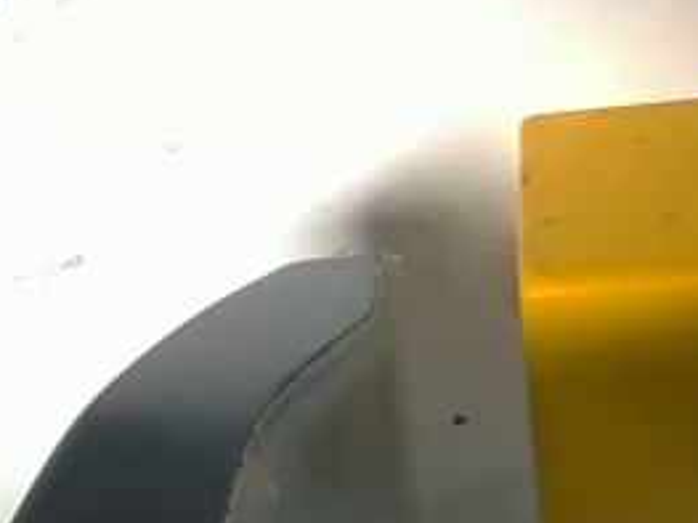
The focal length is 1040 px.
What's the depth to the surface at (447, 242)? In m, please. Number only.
0.151
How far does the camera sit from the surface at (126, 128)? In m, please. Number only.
0.148
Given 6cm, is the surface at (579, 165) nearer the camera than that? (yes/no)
no
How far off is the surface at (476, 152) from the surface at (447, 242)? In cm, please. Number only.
1.5
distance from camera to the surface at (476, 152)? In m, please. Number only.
0.143
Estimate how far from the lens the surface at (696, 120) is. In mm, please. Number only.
129
